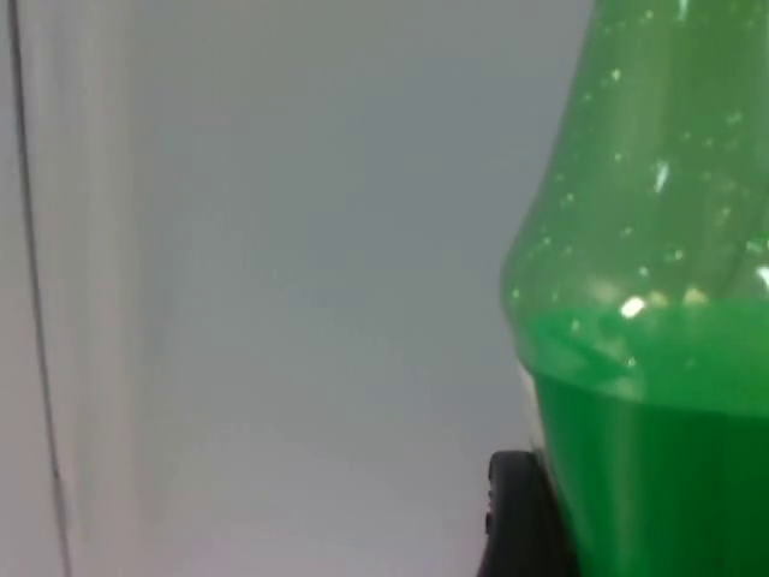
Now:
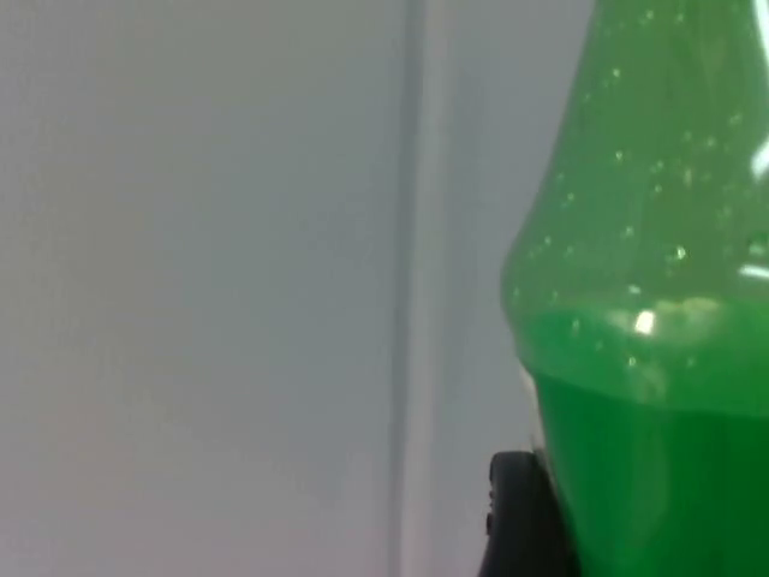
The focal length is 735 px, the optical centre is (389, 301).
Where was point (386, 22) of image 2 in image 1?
out of view
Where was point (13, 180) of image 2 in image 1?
out of view
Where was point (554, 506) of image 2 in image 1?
on the gripper
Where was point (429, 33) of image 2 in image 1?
out of view
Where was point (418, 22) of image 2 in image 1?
out of view
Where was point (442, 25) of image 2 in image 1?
out of view
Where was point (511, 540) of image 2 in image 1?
on the gripper
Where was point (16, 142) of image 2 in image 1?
out of view
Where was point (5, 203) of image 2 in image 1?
out of view
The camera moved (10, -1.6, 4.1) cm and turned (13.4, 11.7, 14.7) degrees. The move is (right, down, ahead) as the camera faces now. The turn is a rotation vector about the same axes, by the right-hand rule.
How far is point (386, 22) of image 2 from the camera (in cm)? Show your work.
Same point in image 1: out of view, so can't triangulate
Depth ~ 30.9 cm
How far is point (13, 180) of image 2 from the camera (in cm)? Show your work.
Same point in image 1: out of view, so can't triangulate
Depth ~ 30.5 cm
